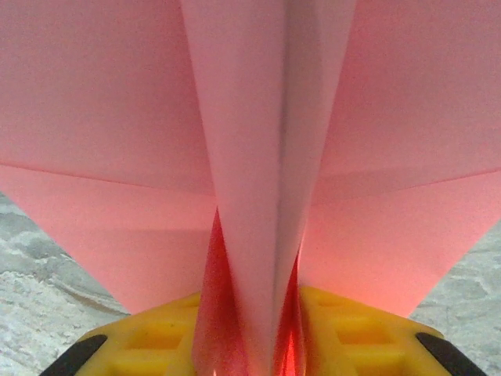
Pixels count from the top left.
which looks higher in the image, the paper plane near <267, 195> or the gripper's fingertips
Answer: the paper plane near <267, 195>
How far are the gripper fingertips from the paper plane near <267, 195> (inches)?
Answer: 1.5
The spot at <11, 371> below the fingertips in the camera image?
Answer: yes
